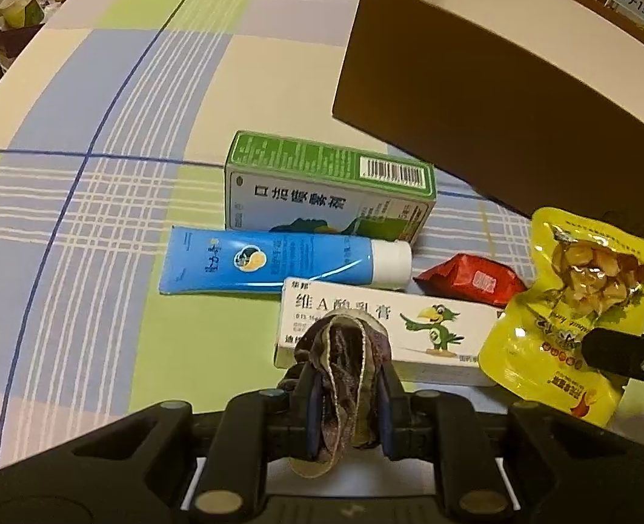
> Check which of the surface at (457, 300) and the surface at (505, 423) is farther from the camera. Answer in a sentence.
The surface at (457, 300) lies farther out.
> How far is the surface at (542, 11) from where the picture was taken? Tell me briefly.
Approximately 39.3 cm.
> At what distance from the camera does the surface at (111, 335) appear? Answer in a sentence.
I'd say 22.4 cm.
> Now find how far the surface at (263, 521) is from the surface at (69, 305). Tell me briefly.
About 21.8 cm.
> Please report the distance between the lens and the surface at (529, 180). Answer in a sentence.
Its depth is about 29.6 cm.
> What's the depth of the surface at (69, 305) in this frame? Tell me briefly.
About 22.8 cm.
